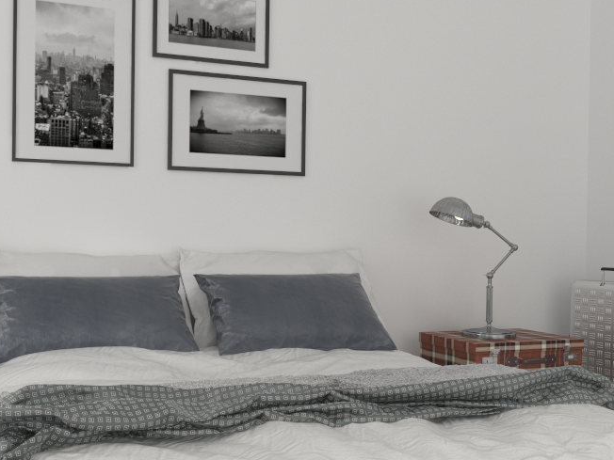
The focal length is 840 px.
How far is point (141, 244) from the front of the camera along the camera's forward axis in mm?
3992

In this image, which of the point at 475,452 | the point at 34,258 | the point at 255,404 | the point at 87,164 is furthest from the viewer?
the point at 87,164

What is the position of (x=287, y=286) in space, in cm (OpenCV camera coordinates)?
(-9, 25, 372)

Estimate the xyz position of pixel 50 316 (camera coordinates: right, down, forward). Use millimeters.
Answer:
(-987, 333, 3202)

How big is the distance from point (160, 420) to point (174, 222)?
203cm

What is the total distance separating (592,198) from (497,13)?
124 centimetres

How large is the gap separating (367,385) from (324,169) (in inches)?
76.1

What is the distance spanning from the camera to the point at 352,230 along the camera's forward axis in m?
4.44

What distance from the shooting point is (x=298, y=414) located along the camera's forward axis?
228 centimetres

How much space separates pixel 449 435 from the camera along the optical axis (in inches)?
88.5

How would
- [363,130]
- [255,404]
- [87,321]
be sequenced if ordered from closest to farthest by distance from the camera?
[255,404] < [87,321] < [363,130]

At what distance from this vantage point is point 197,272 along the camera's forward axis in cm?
387

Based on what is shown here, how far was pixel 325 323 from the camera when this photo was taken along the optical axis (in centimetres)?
362

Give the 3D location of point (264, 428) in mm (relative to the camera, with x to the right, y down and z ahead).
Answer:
(-114, 527, 2201)

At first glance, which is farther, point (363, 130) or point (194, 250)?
point (363, 130)

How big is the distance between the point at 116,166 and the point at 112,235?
0.32 meters

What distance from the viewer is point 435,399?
2.48 m

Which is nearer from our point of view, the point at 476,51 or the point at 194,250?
the point at 194,250

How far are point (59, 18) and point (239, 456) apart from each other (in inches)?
101

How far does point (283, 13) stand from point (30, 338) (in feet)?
6.94

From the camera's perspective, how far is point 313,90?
4354 mm

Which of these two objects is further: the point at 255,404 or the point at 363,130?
the point at 363,130

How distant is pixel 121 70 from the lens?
156 inches
